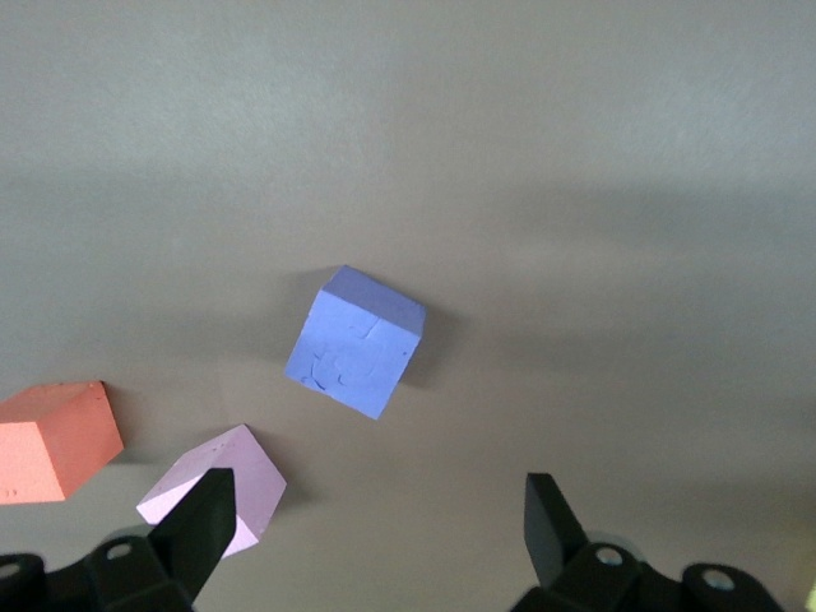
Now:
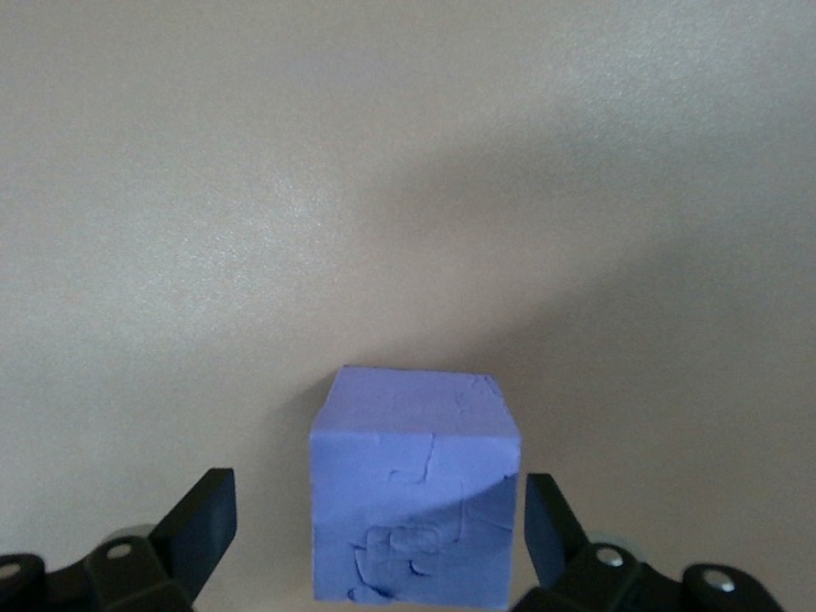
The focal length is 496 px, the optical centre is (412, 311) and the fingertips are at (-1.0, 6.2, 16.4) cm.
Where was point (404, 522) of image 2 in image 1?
[346, 354]
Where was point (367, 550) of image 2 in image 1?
[321, 360]
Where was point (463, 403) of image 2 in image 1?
[401, 312]
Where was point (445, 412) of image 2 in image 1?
[390, 311]
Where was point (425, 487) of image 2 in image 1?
[363, 341]
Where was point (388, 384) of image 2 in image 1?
[366, 285]
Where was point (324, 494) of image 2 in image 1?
[312, 323]
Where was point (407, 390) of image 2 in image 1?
[375, 293]
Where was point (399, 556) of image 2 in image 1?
[335, 370]
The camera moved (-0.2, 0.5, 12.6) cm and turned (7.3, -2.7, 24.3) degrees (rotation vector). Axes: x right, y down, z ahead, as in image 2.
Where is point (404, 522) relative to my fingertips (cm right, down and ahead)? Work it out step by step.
Same point in image 1: (346, 354)
Lens distortion: small
With the camera's turn undone = (346, 354) rotated by (-7.3, 2.7, -24.3) degrees = (405, 436)
Shift in y = 436 - 522 = -86 px
Pixels from centre = 436 - 311 = 125 px
Depth = (focal length · move down - pixels from centre · move ahead) / shift = (496 · 0.5 - 125 · 12.6) / (-86) = (248 - 1575) / (-86) = -1327 / (-86) = 15.4 cm
Right of the camera = (x - centre x) · depth / focal length = (404 - 412) · 15.4 / 496 = -0.2 cm
Down from the camera = (y - centre y) · depth / focal length = (522 - 311) · 15.4 / 496 = 6.6 cm
From the fingertips = (right, down, depth) - fingertips = (-0.2, 6.6, 15.4) - (-1.0, 6.2, 16.4) = (0.8, 0.4, -1.0) cm
Between the fingers? yes
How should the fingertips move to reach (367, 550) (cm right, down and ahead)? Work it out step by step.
Same point in image 1: (321, 360)
Lens distortion: small
With the camera's turn undone = (321, 360) rotated by (-7.3, 2.7, -24.3) degrees = (384, 452)
Shift in y = 452 - 550 = -98 px
Pixels from centre = 452 - 311 = 141 px
Depth = (focal length · move down - pixels from centre · move ahead) / shift = (496 · 0.5 - 141 · 12.6) / (-98) = (248 - 1776.6) / (-98) = -1528.6 / (-98) = 15.6 cm
Right of the camera = (x - centre x) · depth / focal length = (367 - 412) · 15.6 / 496 = -1.4 cm
Down from the camera = (y - centre y) · depth / focal length = (550 - 311) · 15.6 / 496 = 7.5 cm
From the fingertips = (right, down, depth) - fingertips = (-1.4, 7.5, 15.6) - (-1.0, 6.2, 16.4) = (-0.4, 1.3, -0.8) cm
Between the fingers? maybe
